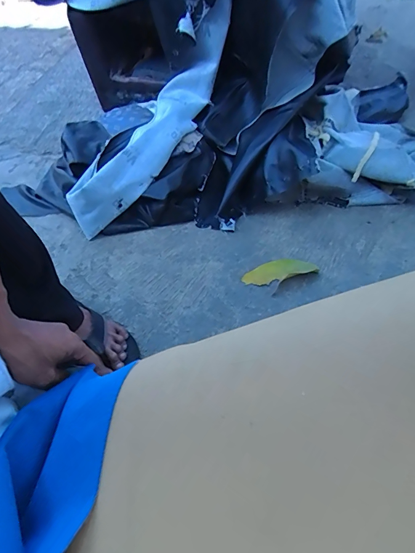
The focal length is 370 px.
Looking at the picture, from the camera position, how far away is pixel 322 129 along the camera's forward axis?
0.928 metres

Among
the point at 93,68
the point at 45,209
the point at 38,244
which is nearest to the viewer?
the point at 38,244

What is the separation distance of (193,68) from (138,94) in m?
0.295

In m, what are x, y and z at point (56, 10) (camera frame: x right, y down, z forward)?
(-0.821, -1.447, 2.001)

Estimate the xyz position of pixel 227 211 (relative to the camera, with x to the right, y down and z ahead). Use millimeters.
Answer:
(52, -170, 965)

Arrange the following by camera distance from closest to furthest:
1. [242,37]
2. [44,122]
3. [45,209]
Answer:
1. [242,37]
2. [45,209]
3. [44,122]

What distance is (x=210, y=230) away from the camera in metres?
0.934

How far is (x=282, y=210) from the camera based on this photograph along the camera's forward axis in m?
0.982

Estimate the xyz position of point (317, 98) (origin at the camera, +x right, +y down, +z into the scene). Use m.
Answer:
(0.282, -0.456, 0.946)

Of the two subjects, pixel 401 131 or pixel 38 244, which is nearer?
pixel 38 244

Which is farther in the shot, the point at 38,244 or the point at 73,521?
the point at 38,244

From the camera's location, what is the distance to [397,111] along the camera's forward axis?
3.860ft

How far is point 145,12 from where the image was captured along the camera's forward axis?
3.468ft

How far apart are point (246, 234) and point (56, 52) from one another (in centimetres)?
160.1

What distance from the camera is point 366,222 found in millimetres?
936

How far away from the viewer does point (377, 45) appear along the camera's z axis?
1.556 m

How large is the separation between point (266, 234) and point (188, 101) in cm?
41.1

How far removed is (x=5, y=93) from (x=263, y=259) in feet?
4.625

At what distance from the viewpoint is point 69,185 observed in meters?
0.995

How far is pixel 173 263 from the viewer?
34.60 inches

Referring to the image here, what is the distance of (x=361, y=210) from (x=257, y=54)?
1.516 ft

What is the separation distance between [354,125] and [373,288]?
2.857 ft

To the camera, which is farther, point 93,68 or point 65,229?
point 93,68
